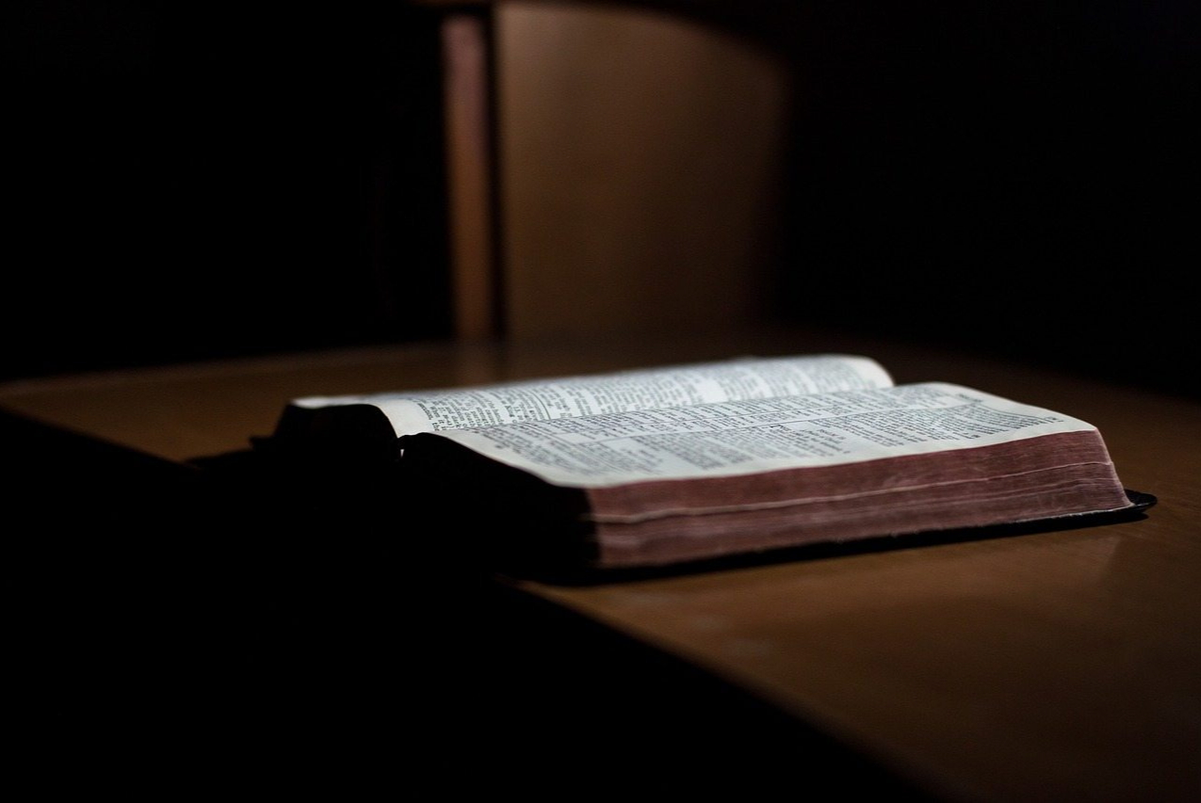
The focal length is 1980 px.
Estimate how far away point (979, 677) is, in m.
0.536
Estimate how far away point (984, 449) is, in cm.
64.6
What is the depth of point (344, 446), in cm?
72.1
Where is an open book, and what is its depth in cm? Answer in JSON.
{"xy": [724, 457], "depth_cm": 62.4}
